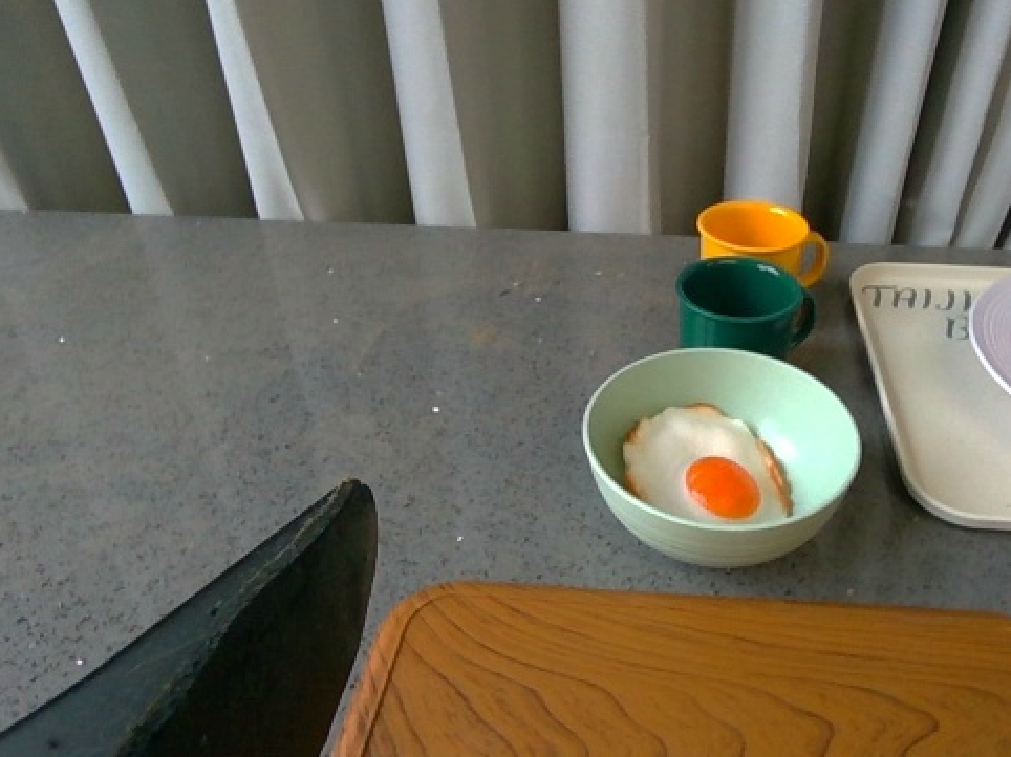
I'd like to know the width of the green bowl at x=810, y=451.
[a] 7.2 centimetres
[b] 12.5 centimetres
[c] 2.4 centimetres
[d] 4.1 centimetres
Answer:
b
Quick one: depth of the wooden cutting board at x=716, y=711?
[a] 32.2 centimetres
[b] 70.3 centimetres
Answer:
a
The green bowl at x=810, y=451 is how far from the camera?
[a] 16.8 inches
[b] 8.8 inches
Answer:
a
